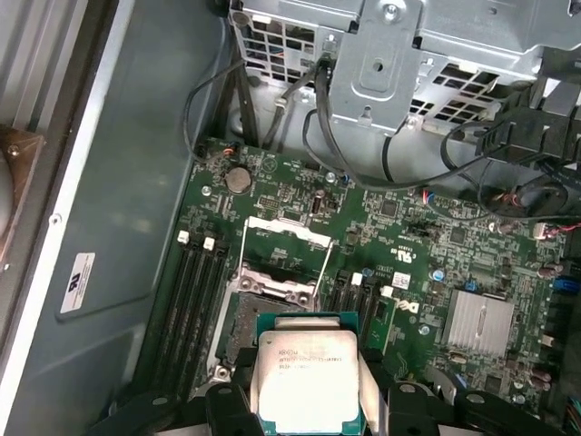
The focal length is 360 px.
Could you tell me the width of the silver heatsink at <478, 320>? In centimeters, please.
Roughly 4.7 cm.
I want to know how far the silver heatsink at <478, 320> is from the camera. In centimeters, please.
The silver heatsink at <478, 320> sits about 27.2 cm away.
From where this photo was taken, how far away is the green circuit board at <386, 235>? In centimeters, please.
Its depth is about 28.7 cm.
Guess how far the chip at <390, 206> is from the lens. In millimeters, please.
The chip at <390, 206> sits about 288 mm away.
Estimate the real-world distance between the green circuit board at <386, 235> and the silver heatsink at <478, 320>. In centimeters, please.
About 9.4 cm apart.
